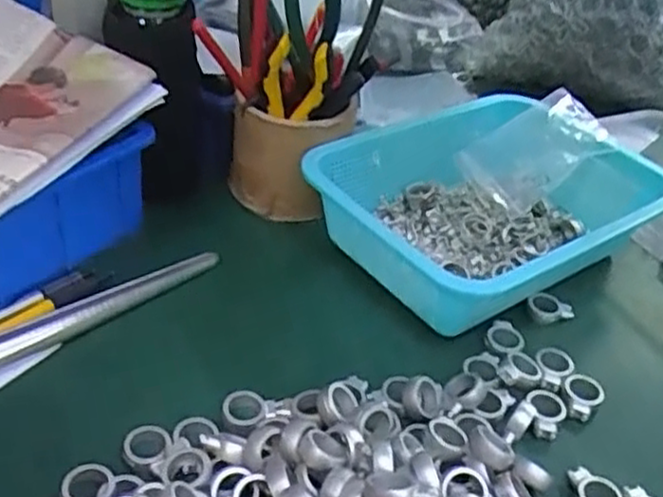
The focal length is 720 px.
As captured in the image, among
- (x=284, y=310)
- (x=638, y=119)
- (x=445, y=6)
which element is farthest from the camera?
(x=445, y=6)

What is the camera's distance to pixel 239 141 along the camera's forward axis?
580mm

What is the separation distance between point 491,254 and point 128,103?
29.7 cm

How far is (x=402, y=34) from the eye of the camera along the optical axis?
0.836 m

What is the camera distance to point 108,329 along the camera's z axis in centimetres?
48.5

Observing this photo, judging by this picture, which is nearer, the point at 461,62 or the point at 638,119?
the point at 638,119

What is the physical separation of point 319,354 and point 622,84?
49.0cm

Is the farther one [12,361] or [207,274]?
[207,274]

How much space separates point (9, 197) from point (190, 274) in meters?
0.149

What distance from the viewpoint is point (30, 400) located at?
1.432 feet

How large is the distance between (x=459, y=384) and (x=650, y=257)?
254mm

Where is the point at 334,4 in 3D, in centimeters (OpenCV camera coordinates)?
(0.2, -16.2, 47.7)

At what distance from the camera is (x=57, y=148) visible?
0.450 meters

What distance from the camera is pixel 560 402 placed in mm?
463

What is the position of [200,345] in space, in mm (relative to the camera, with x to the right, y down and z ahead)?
(-92, 68, 503)

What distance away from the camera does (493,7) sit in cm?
89.9

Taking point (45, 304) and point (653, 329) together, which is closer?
point (45, 304)

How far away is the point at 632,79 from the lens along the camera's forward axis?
0.776m

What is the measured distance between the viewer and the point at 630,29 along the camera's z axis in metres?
0.738

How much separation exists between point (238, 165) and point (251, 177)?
0.049 feet

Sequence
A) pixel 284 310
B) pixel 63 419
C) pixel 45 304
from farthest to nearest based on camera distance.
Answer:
pixel 284 310
pixel 45 304
pixel 63 419

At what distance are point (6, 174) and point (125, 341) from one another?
135 mm

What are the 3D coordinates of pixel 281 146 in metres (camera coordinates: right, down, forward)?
(-0.040, -0.080, 0.567)
